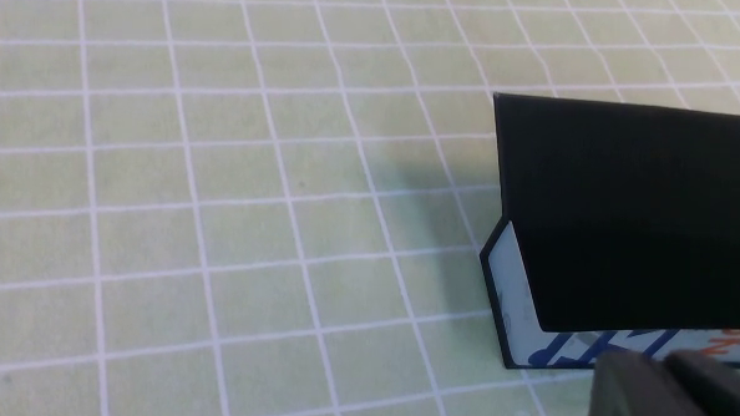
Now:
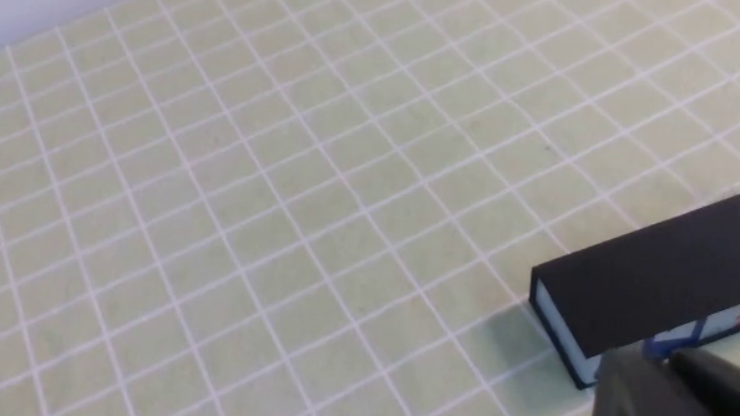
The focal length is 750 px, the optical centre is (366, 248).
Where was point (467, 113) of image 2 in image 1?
[488, 42]
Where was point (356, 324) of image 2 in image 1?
[291, 200]
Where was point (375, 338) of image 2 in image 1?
[307, 223]
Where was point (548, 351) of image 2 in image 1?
[492, 311]
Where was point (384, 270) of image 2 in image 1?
[342, 158]
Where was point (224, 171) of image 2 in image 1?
out of view
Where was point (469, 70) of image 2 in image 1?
[503, 1]
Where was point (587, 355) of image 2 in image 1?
[543, 328]
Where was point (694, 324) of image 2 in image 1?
[660, 334]
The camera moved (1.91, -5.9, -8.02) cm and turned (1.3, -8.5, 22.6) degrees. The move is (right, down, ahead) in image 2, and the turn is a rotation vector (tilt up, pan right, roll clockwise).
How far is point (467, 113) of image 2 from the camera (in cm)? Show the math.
Match in image 1: (488, 42)
Lens distortion: small
With the camera's turn undone = (488, 42) rotated by (-1.3, 8.5, -22.6) degrees = (513, 1)
Shift in y = 1 - 113 = -112 px
Pixels from centre = 1 - 248 = -247 px
Depth = (focal length · move down - pixels from centre · move ahead) / shift = (750 · (-5.9) - (-247) · (-8.02)) / (-112) = (-4425 - 1980.94) / (-112) = -6405.94 / (-112) = 57.2 cm
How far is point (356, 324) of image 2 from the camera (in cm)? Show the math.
Match in image 1: (291, 200)
Lens distortion: small
With the camera's turn undone = (291, 200) rotated by (-1.3, 8.5, -22.6) degrees = (390, 228)
Shift in y = 228 - 324 = -96 px
Pixels from centre = 228 - 248 = -20 px
Depth = (focal length · move down - pixels from centre · move ahead) / shift = (750 · (-5.9) - (-20) · (-8.02)) / (-96) = (-4425 - 160.4) / (-96) = -4585.4 / (-96) = 47.8 cm
